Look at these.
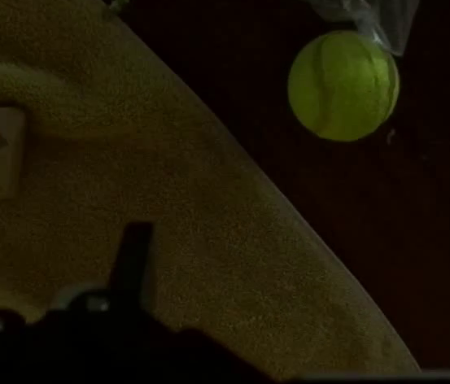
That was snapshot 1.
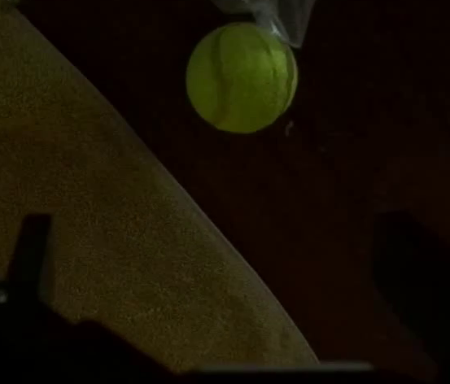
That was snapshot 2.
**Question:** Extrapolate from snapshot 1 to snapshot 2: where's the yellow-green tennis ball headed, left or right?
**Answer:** Left.

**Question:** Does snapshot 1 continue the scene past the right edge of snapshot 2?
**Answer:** No.

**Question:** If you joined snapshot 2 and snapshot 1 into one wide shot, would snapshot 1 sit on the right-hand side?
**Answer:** No.

